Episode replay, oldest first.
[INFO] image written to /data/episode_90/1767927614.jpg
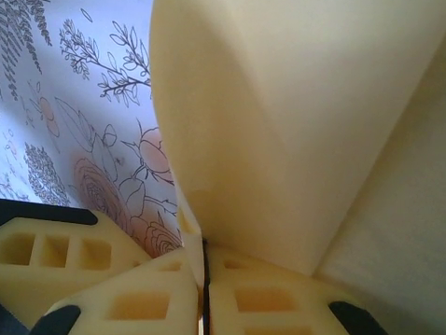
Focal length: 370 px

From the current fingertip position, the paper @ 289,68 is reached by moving 1.3 cm right, 5.5 cm up and 1.3 cm back.
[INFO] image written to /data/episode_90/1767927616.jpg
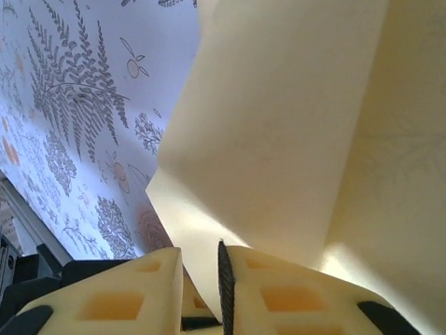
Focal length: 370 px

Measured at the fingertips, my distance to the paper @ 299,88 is 5.0 cm.
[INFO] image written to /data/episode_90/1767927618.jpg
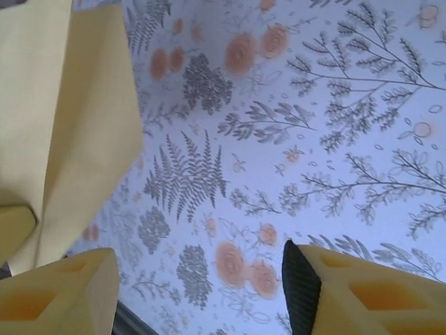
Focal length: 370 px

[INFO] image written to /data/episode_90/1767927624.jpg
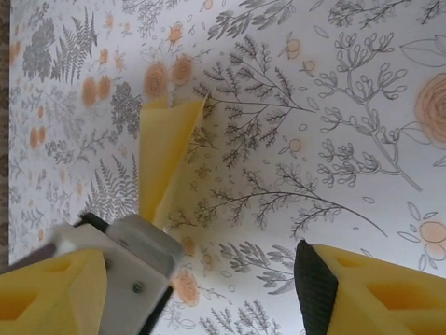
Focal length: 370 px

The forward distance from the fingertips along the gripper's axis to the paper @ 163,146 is 21.0 cm.
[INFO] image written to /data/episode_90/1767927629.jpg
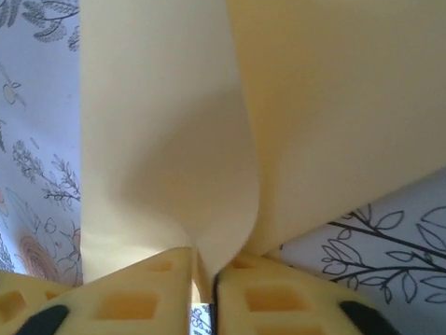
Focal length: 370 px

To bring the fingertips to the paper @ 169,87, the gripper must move 0.8 cm left, 4.4 cm up and 1.1 cm forward.
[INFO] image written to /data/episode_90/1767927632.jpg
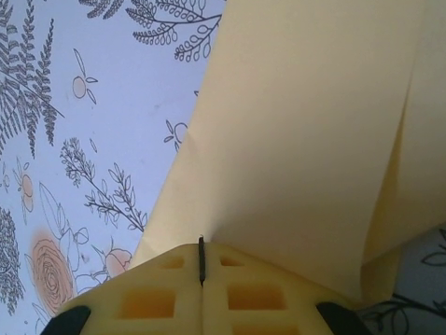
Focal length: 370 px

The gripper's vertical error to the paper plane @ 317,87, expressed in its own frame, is 4.9 cm up.
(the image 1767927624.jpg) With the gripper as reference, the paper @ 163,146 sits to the left.
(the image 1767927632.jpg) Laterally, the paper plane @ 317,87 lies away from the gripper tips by 2.1 cm right.
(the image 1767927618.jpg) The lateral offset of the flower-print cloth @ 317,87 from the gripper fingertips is 8.9 cm right.
